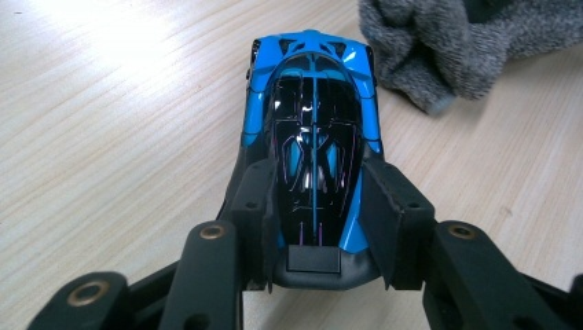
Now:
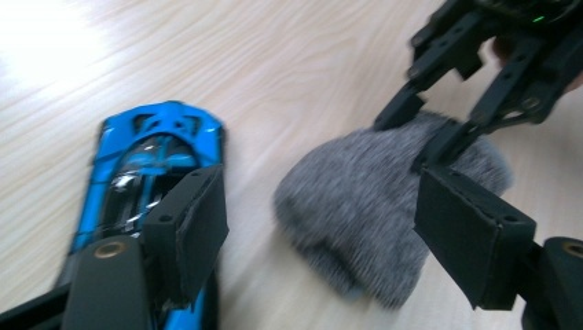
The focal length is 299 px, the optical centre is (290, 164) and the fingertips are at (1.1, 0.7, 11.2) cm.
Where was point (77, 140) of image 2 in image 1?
[222, 68]
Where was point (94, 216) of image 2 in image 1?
[259, 118]
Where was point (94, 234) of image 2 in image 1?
[263, 131]
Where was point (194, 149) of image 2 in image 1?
[342, 67]
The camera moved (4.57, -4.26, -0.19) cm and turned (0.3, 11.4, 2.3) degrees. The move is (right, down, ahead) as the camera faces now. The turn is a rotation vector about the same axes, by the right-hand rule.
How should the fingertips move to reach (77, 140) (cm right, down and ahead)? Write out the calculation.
In image 1: (222, 68)
Lens distortion: small
Without the rotation = (222, 68) rotated by (-0.3, -11.4, -2.3) degrees = (152, 67)
Parallax in x = 152 − 77 = 75 px
Pixels from centre = 152 − 290 = -138 px
Depth = (focal length × move right − pixels from centre × move ahead) / parallax = (299 × 4.57 − (-138) × (-0.19)) / 75 = (1366.43 − 26.22) / 75 = 1340.21 / 75 = 17.9 cm
Right of the camera ≈ -12.9 cm
Down from the camera ≈ -1.4 cm
Offset = (right, down, depth) − fingertips = (-12.9, -1.4, 17.9) − (1.1, 0.7, 11.2) = (-14.0, -2.1, 6.7) cm
Between the fingers? no
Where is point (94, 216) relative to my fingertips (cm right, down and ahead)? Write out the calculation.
In image 1: (259, 118)
Lens distortion: small
Without the rotation = (259, 118) rotated by (-0.3, -11.4, -2.3) degrees = (195, 120)
Parallax in x = 195 − 94 = 101 px
Pixels from centre = 195 − 290 = -95 px
Depth = (focal length × move right − pixels from centre × move ahead) / parallax = (299 × 4.57 − (-95) × (-0.19)) / 101 = (1366.43 − 18.05) / 101 = 1348.38 / 101 = 13.4 cm
Right of the camera = (x − centre x) × depth / focal length = (94 − 290) × 13.4 / 299 = -8.8 cm
Down from the camera = (y − centre y) × depth / focal length = (216 − 164) × 13.4 / 299 = 2.3 cm
Offset = (right, down, depth) − fingertips = (-8.8, 2.3, 13.4) − (1.1, 0.7, 11.2) = (-9.9, 1.6, 2.2) cm
Between the fingers? no
